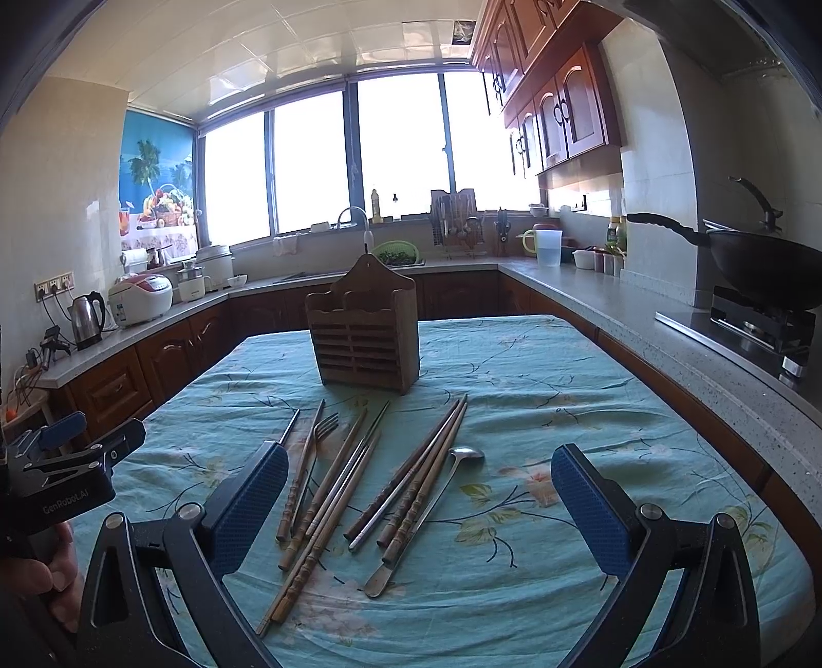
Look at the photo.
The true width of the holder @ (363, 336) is 15 centimeters.
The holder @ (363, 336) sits 40 centimeters from the camera.
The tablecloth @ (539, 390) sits 37 centimeters from the camera.
